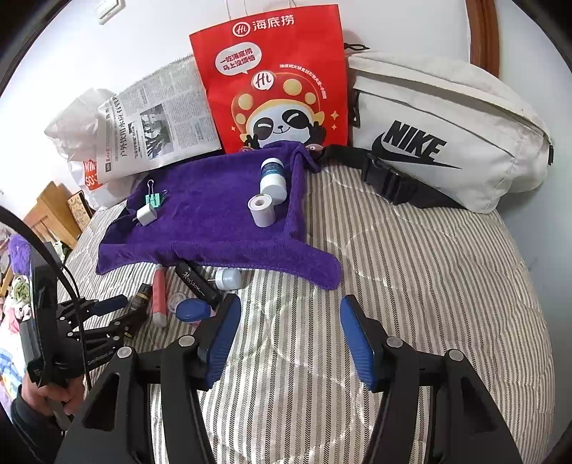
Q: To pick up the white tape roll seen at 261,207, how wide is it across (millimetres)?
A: About 27 millimetres.
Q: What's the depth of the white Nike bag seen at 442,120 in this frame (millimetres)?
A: Roughly 197 millimetres from the viewpoint.
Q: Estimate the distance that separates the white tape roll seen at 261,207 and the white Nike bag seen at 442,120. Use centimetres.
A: Straight line: 25.8 centimetres.
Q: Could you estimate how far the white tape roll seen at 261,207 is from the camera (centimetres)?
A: It's about 25.5 centimetres away.
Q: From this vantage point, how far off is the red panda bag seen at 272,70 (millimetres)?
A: The depth is 255 millimetres.
